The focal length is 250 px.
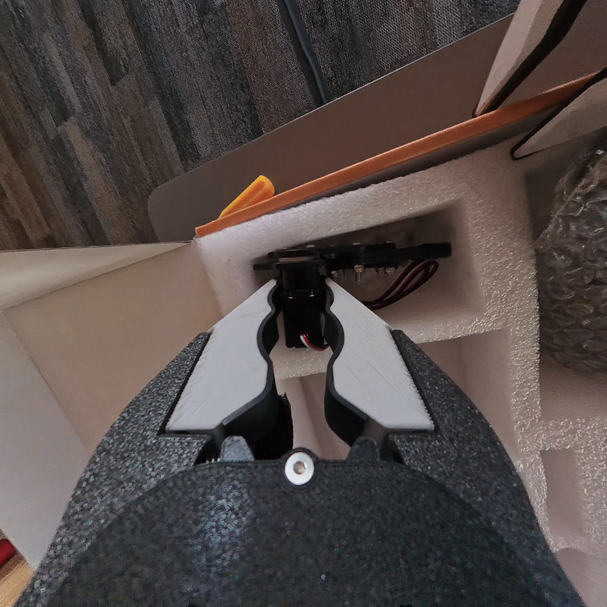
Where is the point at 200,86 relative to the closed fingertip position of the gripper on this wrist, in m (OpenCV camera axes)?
(-0.497, -1.030, 1.073)

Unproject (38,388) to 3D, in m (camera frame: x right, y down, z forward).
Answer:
(-0.298, 0.096, 0.286)

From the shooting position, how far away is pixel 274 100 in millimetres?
1151

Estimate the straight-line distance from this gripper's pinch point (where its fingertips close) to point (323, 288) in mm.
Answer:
31

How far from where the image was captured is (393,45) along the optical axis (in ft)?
3.200

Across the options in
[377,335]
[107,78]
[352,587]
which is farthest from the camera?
[107,78]

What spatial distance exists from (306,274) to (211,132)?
59.49 inches

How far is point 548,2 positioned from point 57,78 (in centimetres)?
231.6

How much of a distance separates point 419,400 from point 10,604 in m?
2.543

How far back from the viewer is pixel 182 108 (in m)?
1.282

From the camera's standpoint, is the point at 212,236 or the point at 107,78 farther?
the point at 107,78

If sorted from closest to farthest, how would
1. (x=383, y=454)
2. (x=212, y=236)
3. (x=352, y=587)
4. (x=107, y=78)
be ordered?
(x=352, y=587)
(x=383, y=454)
(x=212, y=236)
(x=107, y=78)

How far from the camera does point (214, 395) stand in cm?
7.0

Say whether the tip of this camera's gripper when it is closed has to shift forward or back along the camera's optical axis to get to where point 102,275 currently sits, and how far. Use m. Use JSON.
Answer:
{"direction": "forward", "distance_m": 0.036}

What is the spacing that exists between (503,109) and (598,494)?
0.202 m

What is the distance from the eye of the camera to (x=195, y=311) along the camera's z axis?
0.549 feet

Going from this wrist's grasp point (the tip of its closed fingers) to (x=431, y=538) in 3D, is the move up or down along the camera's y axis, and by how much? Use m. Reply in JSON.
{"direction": "down", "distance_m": 0.054}

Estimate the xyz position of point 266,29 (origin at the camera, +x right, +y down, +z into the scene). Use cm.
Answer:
(-15.6, -115.8, 107.7)

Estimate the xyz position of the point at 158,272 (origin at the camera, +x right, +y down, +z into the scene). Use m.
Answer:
(-0.096, -0.020, 0.168)

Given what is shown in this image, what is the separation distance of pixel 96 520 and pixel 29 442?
0.360 m

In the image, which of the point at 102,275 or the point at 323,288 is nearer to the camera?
the point at 323,288

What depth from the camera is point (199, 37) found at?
1160 mm

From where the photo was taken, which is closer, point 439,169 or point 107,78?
point 439,169

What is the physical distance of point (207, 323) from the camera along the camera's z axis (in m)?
0.167

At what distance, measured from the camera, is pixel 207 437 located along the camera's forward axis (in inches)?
2.40

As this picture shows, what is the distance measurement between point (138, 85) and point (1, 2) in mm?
955

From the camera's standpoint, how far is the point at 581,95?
3.00 inches
